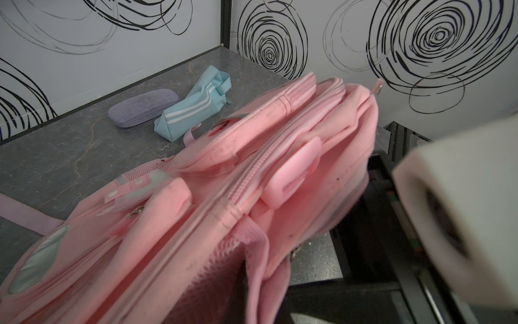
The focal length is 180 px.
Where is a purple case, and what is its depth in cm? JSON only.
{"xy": [135, 110], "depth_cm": 41.2}
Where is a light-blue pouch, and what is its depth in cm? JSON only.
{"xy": [204, 101], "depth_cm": 44.1}
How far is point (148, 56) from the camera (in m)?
0.549
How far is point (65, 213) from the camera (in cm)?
30.2
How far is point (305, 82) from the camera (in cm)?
11.8
